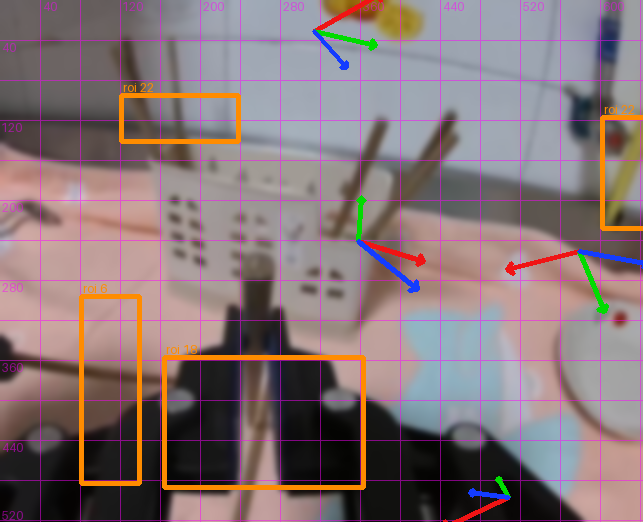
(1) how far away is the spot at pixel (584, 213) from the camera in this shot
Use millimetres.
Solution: 400mm
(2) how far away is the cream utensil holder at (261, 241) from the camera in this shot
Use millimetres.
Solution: 332mm
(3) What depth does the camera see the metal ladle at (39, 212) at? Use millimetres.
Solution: 440mm
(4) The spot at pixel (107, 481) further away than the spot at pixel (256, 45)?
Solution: no
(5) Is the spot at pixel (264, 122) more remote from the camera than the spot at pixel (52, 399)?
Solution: yes
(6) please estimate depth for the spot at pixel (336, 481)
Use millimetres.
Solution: 73mm
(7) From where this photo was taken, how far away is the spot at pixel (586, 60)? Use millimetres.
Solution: 330mm
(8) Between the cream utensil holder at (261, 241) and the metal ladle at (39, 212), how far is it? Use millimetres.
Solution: 321mm
